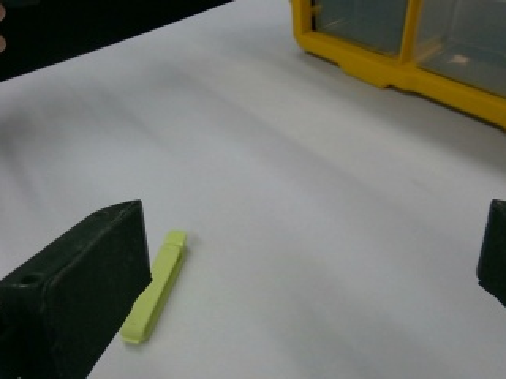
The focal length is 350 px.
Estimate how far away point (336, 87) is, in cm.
33.2
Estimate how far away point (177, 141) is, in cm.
29.3
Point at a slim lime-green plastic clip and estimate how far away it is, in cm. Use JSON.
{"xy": [147, 308], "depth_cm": 18.1}
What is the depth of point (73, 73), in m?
0.411
